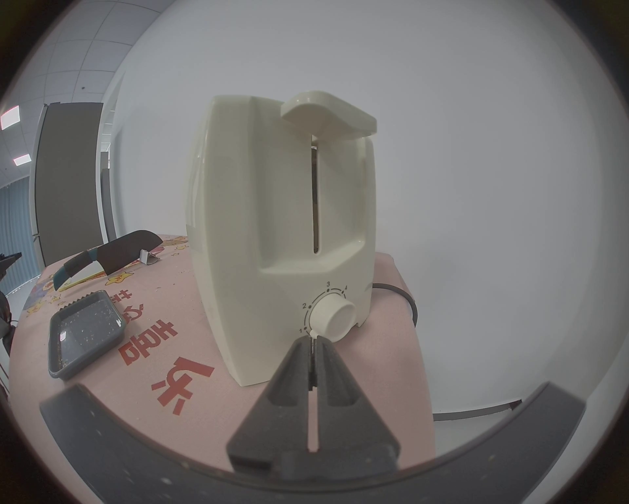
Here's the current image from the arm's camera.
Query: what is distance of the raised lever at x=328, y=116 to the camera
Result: roughly 61 millimeters
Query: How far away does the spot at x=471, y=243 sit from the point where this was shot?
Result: roughly 280 millimeters
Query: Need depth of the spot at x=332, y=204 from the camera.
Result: roughly 96 millimeters
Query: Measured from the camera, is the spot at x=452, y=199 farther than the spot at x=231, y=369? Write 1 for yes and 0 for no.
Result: 1
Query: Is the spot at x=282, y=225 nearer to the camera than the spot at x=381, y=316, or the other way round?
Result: the spot at x=282, y=225
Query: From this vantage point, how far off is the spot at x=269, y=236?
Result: roughly 74 millimeters
